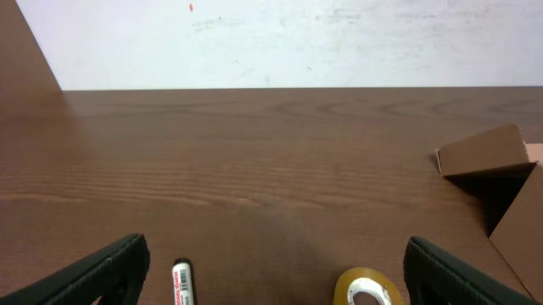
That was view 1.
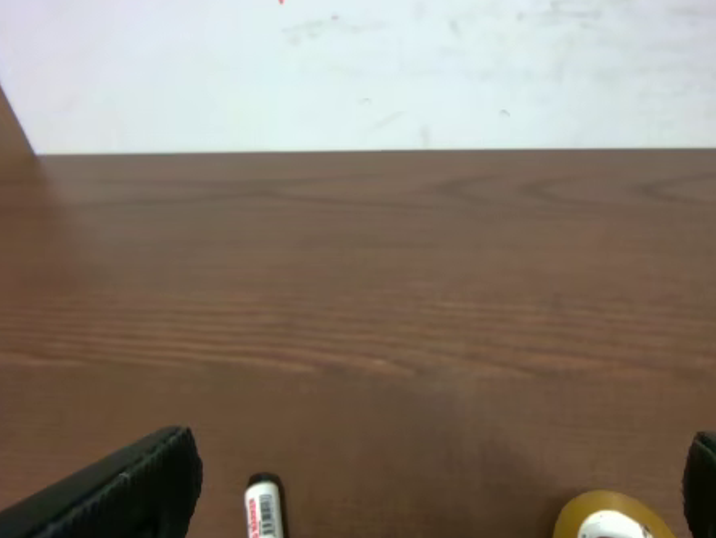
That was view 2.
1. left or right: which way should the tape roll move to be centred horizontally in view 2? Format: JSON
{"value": "left"}
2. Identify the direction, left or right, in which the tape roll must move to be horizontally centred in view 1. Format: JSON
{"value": "left"}
